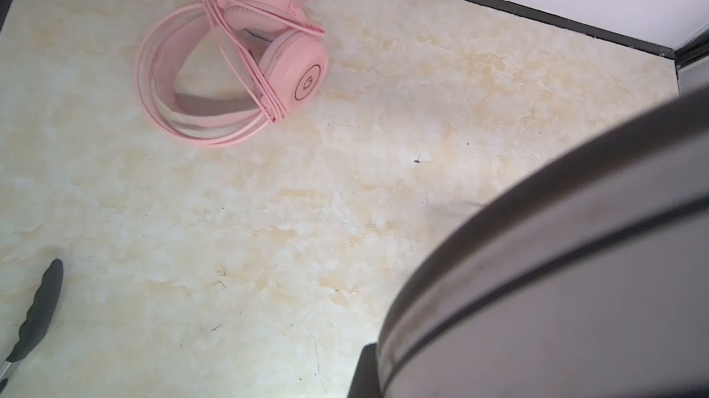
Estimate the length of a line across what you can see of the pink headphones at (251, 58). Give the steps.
Real size ≈ 24.6 cm
Endpoints: (137, 89), (321, 40)
Apparent size = √((321 - 137)² + (89 - 40)²) = 190 px
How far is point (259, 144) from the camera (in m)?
0.46
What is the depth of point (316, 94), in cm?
49.1
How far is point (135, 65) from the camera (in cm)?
40.8
